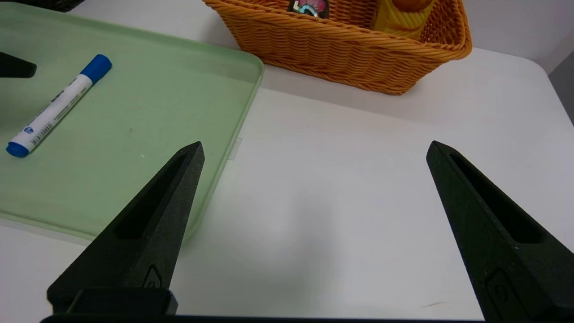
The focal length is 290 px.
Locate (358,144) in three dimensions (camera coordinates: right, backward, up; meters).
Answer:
(0.075, -0.318, 0.021)

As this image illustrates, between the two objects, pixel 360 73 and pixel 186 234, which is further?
pixel 360 73

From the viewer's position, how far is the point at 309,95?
1.170ft

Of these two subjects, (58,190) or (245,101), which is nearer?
(58,190)

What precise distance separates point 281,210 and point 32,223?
20.1 cm

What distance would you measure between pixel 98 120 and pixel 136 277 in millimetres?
295

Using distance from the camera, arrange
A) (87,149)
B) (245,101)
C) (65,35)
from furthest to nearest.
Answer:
(65,35) > (245,101) > (87,149)

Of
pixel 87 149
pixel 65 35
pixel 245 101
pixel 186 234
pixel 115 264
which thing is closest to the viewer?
pixel 115 264

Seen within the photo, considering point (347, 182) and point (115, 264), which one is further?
point (347, 182)

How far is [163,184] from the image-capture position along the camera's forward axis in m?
0.09

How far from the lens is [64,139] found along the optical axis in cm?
28.1

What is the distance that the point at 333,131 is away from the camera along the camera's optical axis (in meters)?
0.33

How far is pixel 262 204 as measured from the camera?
0.26 m

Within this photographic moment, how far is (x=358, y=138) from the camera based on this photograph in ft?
1.06

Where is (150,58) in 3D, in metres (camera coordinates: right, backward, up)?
(-0.175, -0.363, 0.131)

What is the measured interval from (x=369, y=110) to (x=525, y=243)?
0.964ft

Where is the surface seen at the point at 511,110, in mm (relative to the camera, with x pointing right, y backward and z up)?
(295, -382, 71)

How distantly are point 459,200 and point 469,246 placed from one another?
0.01m

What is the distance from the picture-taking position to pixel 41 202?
0.24 metres

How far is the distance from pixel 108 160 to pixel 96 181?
23mm

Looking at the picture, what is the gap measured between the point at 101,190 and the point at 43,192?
46mm

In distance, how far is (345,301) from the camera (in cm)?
22.2

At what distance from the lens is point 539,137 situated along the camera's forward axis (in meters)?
0.35
